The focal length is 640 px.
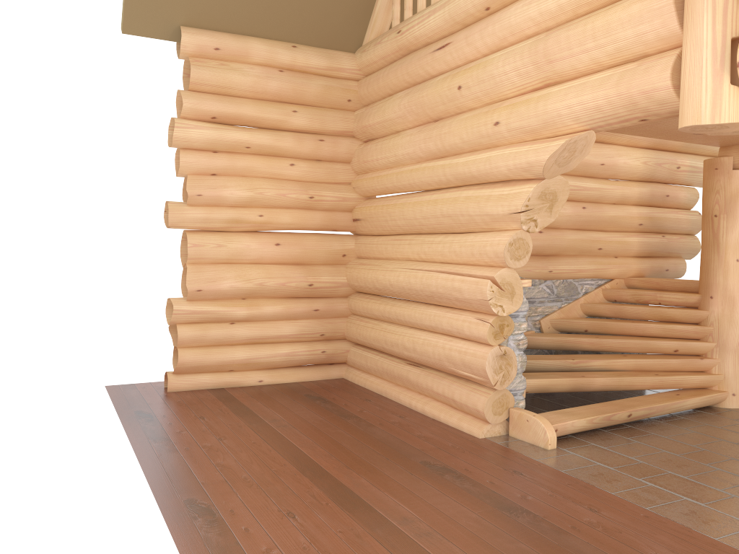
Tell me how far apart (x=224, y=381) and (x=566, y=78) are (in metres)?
5.30

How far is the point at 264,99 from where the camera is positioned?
26.6ft

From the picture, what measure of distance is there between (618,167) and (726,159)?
1269 mm

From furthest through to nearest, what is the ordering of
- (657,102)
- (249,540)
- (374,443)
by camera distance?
(374,443) → (657,102) → (249,540)

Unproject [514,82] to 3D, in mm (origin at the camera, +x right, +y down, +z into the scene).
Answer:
(1297, -1743, 5735)

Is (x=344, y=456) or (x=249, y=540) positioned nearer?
(x=249, y=540)

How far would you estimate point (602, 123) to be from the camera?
4917 millimetres

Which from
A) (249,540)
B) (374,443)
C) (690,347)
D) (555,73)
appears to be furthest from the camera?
(690,347)

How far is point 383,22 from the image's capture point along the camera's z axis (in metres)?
8.27

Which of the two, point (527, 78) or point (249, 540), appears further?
point (527, 78)

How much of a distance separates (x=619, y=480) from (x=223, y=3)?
660 cm

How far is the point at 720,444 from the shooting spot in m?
6.00

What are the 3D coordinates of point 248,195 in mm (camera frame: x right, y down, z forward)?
(-1509, -1014, 7991)

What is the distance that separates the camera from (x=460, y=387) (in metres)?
6.49

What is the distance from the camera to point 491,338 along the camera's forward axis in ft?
19.8

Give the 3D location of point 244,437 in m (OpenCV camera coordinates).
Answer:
(-1.17, 1.50, 5.99)

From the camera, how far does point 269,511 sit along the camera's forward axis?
434 centimetres

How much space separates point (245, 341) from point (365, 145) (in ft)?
9.74

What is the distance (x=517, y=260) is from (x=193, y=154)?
412cm

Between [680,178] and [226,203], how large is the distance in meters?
6.18

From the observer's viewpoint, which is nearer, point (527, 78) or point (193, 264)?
point (527, 78)

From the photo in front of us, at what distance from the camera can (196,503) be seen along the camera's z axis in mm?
4450

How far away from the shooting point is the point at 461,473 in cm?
512
